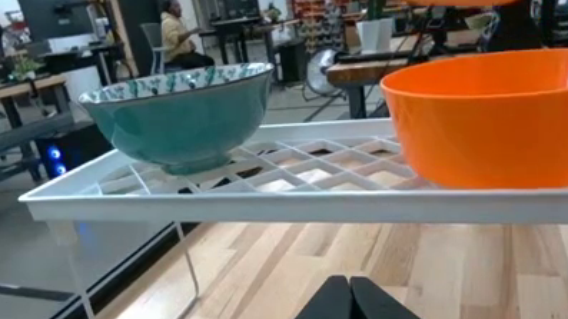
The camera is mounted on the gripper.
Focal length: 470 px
Getting the TCP in line with the patterned mini bowl at (173, 118) takes 3 inches left and 1 inch up.
Reaching the plain orange-red mini bowl at (514, 119) means the fingers travel 3 inches right, 1 inch up and 3 inches forward.
The distance from the fingertips to the tray at (319, 172) is 7 inches.
